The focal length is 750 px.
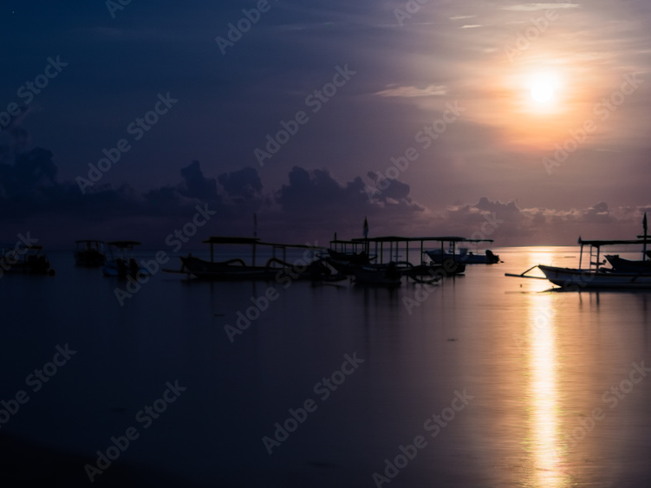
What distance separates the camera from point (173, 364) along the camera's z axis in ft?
62.6

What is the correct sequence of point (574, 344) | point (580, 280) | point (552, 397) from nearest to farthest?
point (552, 397) → point (574, 344) → point (580, 280)

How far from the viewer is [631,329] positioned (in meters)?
25.1

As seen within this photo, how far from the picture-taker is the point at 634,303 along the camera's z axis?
115ft

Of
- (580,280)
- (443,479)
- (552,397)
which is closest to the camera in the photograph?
(443,479)

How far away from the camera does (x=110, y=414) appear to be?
13.2 meters

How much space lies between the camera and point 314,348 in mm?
21763

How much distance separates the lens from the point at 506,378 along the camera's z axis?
16327mm

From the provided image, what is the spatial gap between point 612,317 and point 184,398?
66.2 feet

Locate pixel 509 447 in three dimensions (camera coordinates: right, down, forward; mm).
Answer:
(2615, 2900, 10586)

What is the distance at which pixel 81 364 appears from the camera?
1925cm

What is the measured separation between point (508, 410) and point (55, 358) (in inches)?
513

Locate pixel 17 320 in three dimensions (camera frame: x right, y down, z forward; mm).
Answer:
(-12813, 3182, 31802)

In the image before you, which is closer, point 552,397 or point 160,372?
point 552,397

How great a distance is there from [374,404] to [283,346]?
868 centimetres

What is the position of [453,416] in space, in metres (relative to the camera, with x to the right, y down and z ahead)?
(2.20, 2.96, 12.78)

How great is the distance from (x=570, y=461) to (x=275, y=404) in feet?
19.4

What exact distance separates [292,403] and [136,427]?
3.05 m

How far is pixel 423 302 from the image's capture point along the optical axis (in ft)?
126

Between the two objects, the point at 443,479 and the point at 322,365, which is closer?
the point at 443,479

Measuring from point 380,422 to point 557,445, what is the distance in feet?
9.98

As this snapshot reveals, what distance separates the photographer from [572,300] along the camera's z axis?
38006 millimetres
